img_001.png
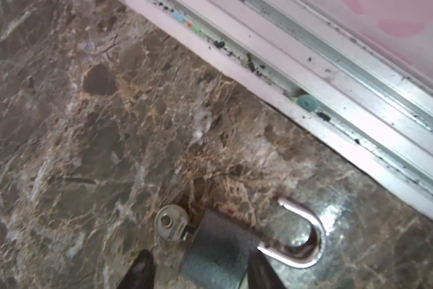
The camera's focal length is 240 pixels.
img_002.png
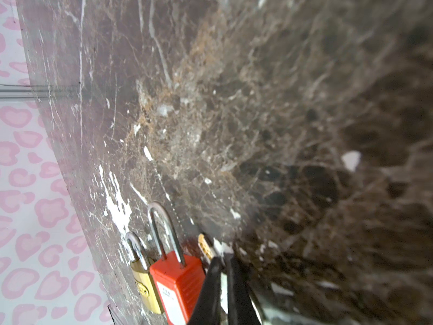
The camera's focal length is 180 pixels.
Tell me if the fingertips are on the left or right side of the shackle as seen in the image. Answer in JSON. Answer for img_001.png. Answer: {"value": "left"}
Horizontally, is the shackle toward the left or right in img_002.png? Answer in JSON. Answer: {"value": "left"}
